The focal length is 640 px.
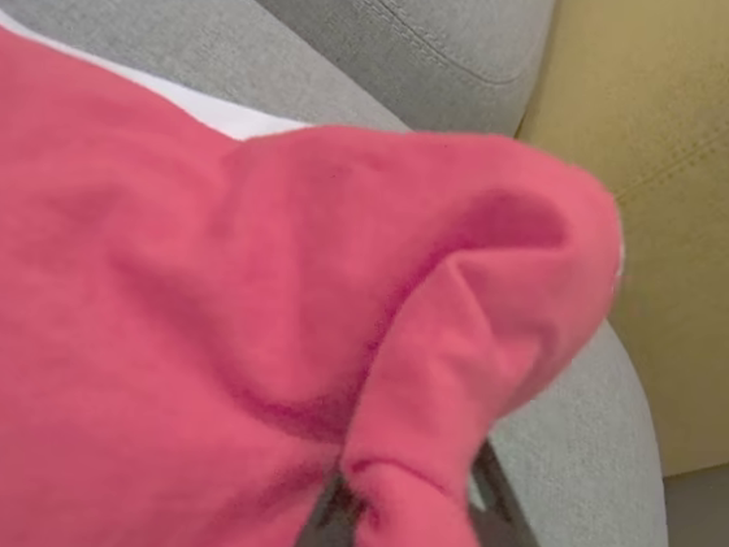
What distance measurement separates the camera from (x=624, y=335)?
0.402 meters

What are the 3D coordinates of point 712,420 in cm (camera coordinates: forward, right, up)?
(43.5, 25.1, -10.4)

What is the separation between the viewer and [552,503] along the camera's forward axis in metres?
0.218

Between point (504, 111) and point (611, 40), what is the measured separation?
83 millimetres

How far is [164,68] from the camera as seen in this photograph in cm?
20.9

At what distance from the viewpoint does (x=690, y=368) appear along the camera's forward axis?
40.5 cm

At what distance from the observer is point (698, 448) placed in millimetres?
464

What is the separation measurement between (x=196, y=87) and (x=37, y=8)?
45 millimetres

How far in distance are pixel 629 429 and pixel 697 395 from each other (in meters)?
0.170

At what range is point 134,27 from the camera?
0.210 m

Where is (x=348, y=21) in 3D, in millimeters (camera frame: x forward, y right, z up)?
(360, -7, 130)

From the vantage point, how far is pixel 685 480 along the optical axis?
520 mm

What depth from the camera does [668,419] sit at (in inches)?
17.56

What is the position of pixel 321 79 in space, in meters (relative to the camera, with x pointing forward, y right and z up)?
(0.268, -0.016, 0.075)

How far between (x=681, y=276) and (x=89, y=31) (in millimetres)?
315

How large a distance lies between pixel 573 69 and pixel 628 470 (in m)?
0.281

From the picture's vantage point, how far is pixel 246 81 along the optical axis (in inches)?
9.21
